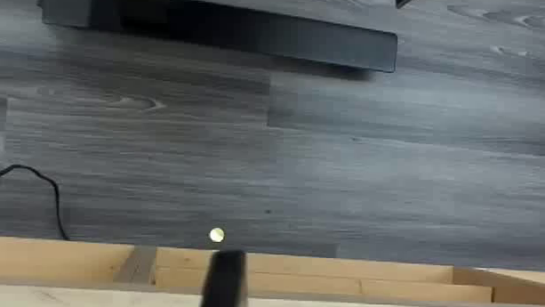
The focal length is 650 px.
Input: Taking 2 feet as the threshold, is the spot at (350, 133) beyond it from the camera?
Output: Yes
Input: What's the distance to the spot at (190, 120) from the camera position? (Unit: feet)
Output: 4.4
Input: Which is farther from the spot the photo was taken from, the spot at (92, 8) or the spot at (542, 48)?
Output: spot at (542, 48)
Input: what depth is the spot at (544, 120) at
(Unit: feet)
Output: 4.9
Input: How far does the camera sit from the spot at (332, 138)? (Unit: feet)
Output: 4.6
